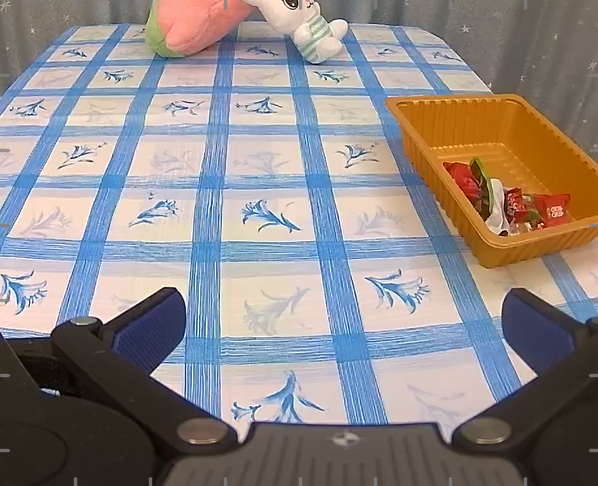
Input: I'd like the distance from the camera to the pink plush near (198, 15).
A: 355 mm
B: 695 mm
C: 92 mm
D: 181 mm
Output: B
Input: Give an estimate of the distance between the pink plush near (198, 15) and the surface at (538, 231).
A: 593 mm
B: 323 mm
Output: A
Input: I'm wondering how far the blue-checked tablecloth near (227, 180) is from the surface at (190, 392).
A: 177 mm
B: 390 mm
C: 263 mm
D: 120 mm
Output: C
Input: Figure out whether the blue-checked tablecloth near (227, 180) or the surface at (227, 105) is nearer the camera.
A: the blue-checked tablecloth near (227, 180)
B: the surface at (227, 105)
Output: A
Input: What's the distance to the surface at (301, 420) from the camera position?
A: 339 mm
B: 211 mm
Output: A
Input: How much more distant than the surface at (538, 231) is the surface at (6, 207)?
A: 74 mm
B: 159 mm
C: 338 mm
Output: A
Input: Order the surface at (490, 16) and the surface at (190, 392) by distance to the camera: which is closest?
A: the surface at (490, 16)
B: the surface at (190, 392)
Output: B
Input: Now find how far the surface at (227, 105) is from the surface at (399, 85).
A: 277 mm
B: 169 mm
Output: A
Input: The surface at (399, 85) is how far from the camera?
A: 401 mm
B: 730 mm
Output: B
